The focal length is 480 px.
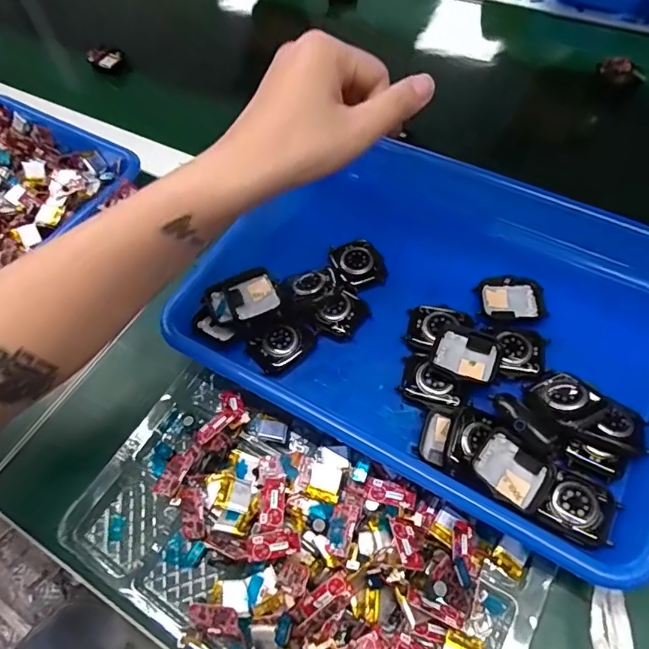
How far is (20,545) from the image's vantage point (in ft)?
2.626

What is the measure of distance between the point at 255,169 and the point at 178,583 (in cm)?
23.9

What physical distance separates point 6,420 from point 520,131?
107.5 cm

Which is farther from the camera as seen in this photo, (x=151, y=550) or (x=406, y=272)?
(x=406, y=272)

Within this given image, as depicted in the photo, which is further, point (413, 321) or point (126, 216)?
point (413, 321)

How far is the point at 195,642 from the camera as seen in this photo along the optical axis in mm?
253

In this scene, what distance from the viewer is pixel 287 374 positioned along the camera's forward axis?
1.070 feet

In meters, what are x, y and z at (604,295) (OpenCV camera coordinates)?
(0.198, -0.020, 0.344)

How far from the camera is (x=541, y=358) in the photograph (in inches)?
12.27

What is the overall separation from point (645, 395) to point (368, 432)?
0.174m

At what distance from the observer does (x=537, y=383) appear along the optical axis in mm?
303

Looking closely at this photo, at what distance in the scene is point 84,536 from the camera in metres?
0.293

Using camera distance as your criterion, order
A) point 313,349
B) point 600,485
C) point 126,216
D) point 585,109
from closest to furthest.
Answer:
point 126,216 → point 600,485 → point 313,349 → point 585,109

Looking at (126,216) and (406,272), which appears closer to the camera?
(126,216)

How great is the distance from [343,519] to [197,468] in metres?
0.099

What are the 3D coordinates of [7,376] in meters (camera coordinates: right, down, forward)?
(-0.161, 0.026, 0.242)

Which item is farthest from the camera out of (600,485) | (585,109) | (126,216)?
(585,109)

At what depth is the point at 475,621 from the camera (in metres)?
0.256

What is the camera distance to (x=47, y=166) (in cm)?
44.4

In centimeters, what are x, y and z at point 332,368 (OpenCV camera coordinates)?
(0.6, 3.0, 32.6)

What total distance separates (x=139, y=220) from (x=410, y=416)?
0.636 feet

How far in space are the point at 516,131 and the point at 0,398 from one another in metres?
1.072

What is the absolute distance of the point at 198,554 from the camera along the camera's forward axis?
0.285 m
